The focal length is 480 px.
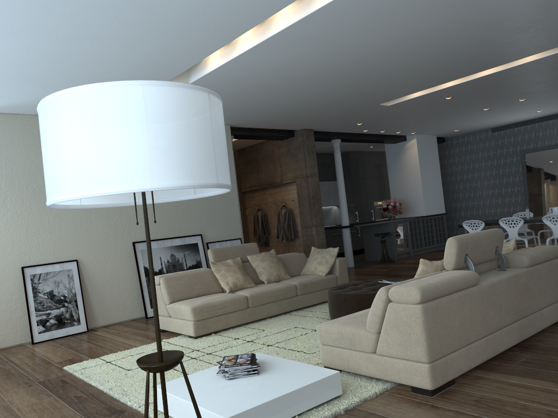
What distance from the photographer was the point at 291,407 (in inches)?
114

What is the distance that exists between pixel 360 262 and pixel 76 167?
34.3 ft

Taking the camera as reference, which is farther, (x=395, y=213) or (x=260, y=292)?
(x=395, y=213)

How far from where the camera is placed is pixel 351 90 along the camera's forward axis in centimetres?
706

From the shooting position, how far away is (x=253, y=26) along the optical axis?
4.39 meters

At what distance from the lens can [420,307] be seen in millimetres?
3049

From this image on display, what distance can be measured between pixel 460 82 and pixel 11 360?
7069mm

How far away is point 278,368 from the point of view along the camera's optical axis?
339 cm

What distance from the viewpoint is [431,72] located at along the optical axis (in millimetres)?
6592

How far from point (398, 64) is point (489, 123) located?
6721mm

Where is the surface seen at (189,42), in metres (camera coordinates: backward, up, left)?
(-4.61, 1.59, 0.85)

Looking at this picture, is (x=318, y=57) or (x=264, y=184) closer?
(x=318, y=57)

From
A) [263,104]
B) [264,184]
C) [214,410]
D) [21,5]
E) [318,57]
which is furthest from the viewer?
[264,184]

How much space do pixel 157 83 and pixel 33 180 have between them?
5.60 metres

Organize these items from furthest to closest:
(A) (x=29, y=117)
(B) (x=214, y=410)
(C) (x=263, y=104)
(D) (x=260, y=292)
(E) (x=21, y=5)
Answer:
(C) (x=263, y=104)
(A) (x=29, y=117)
(D) (x=260, y=292)
(E) (x=21, y=5)
(B) (x=214, y=410)

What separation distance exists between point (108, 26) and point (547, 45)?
202 inches

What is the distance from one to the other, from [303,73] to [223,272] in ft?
8.84

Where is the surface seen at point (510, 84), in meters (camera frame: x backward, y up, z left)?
(-7.79, 2.01, -3.74)

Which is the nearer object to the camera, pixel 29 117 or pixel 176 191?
pixel 176 191

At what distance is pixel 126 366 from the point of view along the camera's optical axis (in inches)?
177

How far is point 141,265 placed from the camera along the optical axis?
23.6 ft

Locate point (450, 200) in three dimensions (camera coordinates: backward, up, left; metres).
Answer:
(-13.56, 0.24, -4.82)

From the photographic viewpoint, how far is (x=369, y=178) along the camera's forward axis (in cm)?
1439
